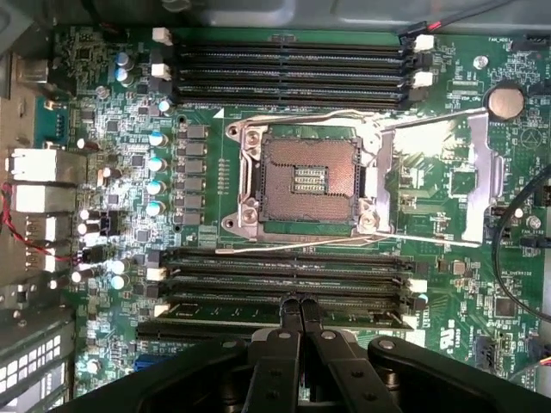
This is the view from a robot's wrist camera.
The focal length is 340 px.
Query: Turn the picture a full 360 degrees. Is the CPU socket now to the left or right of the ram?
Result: right
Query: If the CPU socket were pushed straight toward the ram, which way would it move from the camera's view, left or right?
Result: left
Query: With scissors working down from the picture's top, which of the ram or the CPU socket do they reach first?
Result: the CPU socket
